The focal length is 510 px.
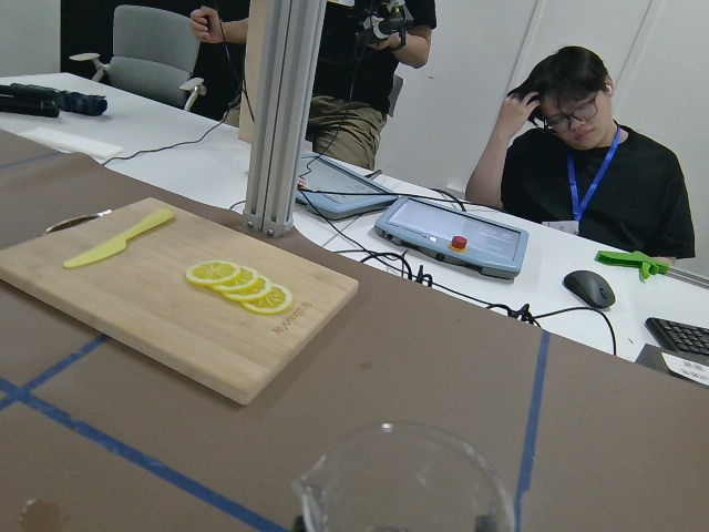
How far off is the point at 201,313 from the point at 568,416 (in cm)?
38.5

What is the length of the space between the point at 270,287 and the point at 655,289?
88.2 cm

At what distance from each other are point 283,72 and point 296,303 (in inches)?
11.01

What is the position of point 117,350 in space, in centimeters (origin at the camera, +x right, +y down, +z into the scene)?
(-21.9, 8.0, 47.3)

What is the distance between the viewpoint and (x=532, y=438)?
48.0 cm

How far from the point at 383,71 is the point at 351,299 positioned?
4.222ft

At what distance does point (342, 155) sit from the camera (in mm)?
1580

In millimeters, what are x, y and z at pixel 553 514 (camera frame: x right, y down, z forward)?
(158, 200, 409)

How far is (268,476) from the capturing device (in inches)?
15.33

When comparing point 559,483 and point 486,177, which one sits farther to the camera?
point 486,177

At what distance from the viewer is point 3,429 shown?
1.242 feet

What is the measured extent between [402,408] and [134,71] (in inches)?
104.48

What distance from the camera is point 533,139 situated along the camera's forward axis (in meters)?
1.437

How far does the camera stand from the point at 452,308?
652mm

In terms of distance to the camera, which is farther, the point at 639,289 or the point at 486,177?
the point at 486,177

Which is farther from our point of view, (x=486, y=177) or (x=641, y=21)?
(x=641, y=21)

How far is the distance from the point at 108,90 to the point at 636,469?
168.6 centimetres

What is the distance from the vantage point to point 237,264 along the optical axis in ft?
1.991

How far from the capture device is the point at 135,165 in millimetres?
1119

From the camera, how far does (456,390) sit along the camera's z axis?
0.517 m

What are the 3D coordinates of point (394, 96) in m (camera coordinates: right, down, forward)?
(0.140, -0.596, 1.826)

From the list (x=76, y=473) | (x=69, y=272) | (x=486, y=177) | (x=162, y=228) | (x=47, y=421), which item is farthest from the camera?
(x=486, y=177)

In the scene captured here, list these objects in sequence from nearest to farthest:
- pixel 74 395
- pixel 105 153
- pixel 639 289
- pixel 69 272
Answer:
pixel 74 395 → pixel 69 272 → pixel 639 289 → pixel 105 153
